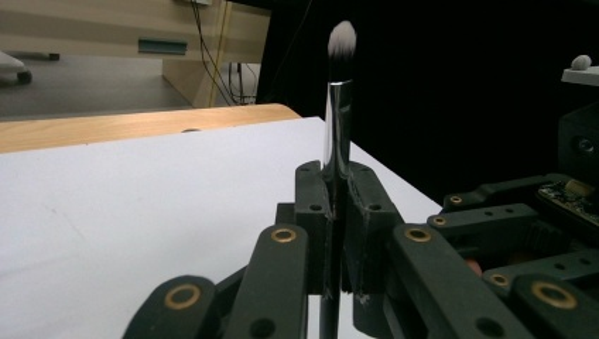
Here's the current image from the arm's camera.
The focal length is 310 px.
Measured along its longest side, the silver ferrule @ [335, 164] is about thirty-seven millimetres.
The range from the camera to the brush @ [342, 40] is eighty-four millimetres.
